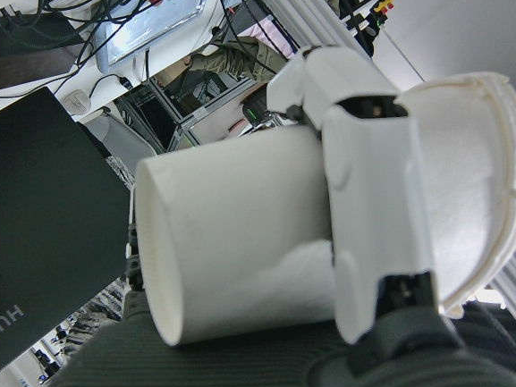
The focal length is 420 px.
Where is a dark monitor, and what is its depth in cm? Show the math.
Position in the image: (36, 204)
Edges: (36, 92), (36, 340)
Size in the image = 340 - 92 = 248 px
True size ≈ 36.5 cm
Depth = focal length · true size / size in the image = 420 · 36.5 / 248 = 61.8 cm
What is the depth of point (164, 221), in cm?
10.5
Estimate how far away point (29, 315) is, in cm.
56.0
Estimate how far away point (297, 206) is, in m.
0.105
